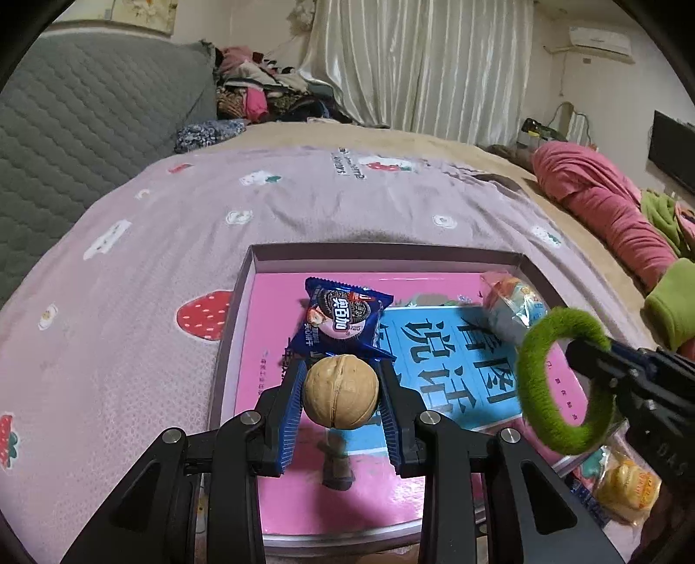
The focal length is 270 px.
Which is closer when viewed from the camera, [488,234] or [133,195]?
[488,234]

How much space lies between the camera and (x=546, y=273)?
0.938ft

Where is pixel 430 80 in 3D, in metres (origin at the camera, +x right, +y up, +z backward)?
(0.783, 1.951, -1.731)

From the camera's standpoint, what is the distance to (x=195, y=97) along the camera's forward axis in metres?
0.814

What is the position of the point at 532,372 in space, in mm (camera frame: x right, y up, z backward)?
(91, -36, -102)

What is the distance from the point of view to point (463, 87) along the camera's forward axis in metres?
1.775

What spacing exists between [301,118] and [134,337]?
5.340 ft

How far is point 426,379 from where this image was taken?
0.177m

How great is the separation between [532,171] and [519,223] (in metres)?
1.058

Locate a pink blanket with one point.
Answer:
(608, 204)

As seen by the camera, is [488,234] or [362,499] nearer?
[362,499]

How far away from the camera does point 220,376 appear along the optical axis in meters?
0.141

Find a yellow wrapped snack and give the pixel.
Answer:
(626, 482)

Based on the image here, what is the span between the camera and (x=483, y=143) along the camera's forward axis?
7.230 feet

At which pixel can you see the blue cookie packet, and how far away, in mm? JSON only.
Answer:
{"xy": [345, 319], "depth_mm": 180}

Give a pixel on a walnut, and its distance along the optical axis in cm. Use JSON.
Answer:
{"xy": [341, 391], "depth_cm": 9.6}

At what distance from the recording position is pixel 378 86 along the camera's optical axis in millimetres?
1783

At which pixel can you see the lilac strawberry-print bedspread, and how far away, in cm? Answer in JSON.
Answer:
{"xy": [130, 269], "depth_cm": 22.6}

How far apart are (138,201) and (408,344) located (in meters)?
0.474

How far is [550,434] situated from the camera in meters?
0.084

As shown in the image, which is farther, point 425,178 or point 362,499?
point 425,178

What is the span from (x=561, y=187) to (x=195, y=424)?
95.8 cm

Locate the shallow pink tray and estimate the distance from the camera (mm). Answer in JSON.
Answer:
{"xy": [243, 313], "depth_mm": 197}
